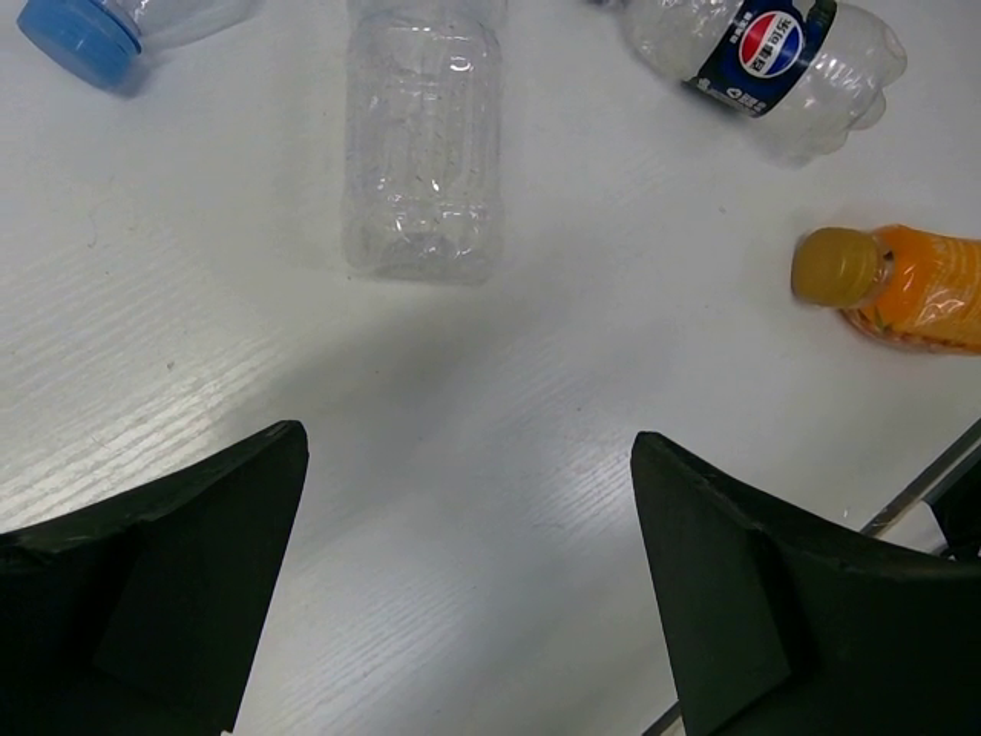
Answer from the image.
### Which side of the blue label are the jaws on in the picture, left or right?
left

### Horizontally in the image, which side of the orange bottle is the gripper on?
left

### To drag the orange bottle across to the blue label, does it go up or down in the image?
up

